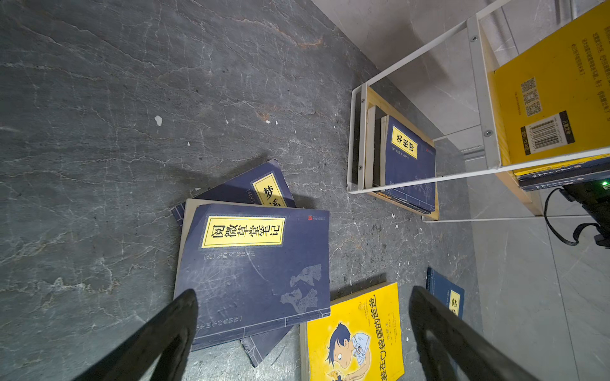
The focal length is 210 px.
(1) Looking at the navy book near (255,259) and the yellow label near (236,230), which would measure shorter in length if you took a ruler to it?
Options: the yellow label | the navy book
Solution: the yellow label
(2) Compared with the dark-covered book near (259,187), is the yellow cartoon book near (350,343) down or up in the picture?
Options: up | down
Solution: down
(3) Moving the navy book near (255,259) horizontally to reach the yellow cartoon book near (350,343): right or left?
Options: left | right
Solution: right
